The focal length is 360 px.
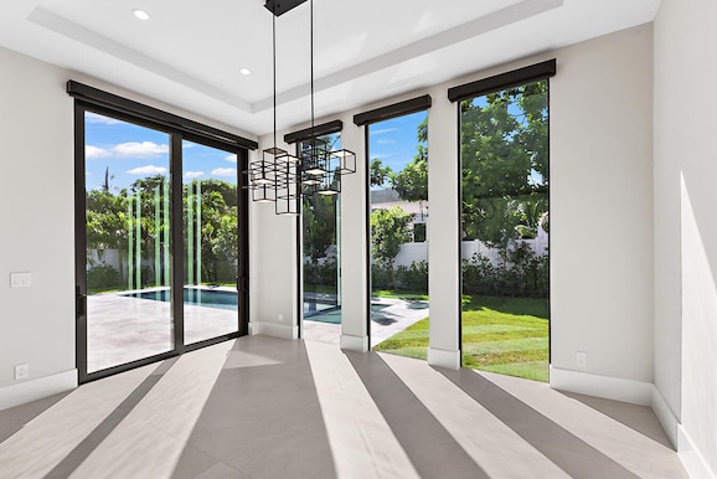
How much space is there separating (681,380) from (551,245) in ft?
4.37

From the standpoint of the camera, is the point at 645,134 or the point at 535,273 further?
the point at 535,273

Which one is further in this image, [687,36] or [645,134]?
[645,134]

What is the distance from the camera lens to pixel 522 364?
338cm

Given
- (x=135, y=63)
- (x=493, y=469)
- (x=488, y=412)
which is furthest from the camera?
(x=135, y=63)

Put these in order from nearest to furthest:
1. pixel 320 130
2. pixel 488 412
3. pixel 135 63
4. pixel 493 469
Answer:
pixel 493 469 → pixel 488 412 → pixel 135 63 → pixel 320 130

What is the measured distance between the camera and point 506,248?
3514 mm

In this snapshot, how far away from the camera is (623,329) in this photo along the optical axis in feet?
9.23

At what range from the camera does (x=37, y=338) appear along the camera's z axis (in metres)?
3.07

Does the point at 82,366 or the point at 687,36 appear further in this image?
the point at 82,366

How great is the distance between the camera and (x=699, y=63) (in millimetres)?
1890

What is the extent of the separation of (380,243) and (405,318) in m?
0.94

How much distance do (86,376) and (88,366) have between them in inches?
4.3

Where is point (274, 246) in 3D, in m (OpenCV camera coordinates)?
(-1.21, 0.11, 5.20)

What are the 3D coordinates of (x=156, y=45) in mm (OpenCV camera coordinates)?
(-1807, -1739, 3257)

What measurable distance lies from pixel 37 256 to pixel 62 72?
5.53 ft

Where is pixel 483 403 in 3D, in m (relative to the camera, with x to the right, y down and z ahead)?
(0.99, 1.31, 2.80)

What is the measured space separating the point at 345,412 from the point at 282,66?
3.29m

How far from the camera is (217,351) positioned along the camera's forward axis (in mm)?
4378

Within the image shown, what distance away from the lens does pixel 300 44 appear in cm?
329

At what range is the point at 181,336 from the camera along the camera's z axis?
4322mm

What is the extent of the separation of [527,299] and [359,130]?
2.67m

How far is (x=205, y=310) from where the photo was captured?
187 inches
